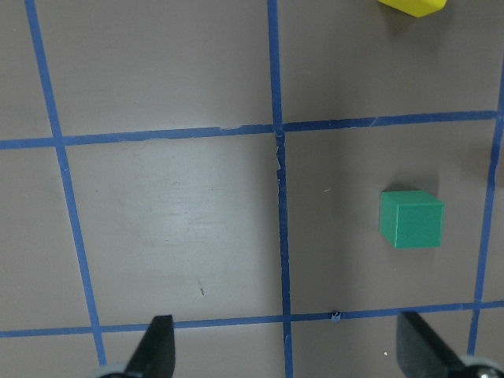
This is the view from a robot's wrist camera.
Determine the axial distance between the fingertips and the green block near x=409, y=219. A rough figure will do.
22 centimetres
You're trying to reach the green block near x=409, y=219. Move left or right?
right
